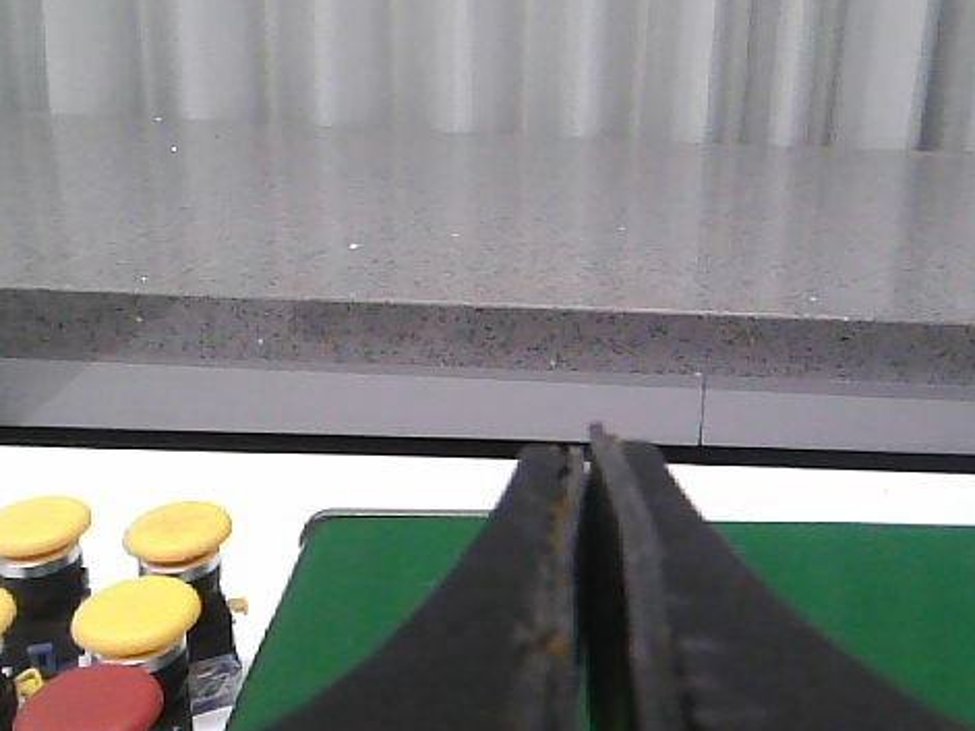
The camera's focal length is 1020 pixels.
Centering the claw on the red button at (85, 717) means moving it 5.3 in left and 5.5 in down.
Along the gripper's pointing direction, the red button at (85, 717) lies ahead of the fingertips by 5.1 in.
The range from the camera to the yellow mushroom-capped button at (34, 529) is 14.8 in.
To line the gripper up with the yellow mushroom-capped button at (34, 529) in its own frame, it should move 7.7 in left and 5.7 in down.
